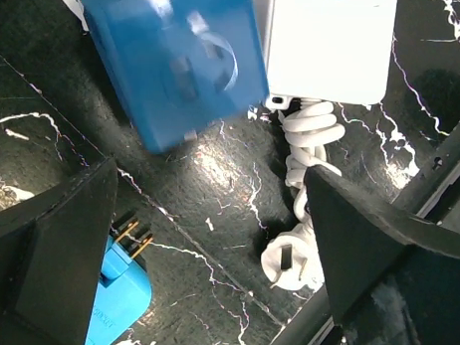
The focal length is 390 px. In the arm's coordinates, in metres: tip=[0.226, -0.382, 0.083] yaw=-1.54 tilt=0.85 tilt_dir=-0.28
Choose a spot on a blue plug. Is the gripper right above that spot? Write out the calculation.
Blue plug: pixel (122, 294)
Going straight down, the gripper lands at: (172, 148)
Error right in the picture ≈ -0.029 m
Error up in the picture ≈ -0.073 m
Picture right, in the arm's axes = (cos(yaw), sin(yaw)) = (cos(-1.54), sin(-1.54)) = (0.031, -1.000)
Picture up, in the arm's axes = (-sin(yaw), cos(yaw)) = (1.000, 0.031)
Move = error right · picture right + error up · picture up = -0.029 · (0.031, -1.000) + (-0.073) · (1.000, 0.031) = (-0.074, 0.027) m
Target = tip + move = (0.226, -0.382) + (-0.074, 0.027) = (0.152, -0.355) m
Distance to move = √((-0.074)² + 0.027²) = 0.079 m
Lined up (within 0.02 m)? 0.079 ≥ 0.02, so no
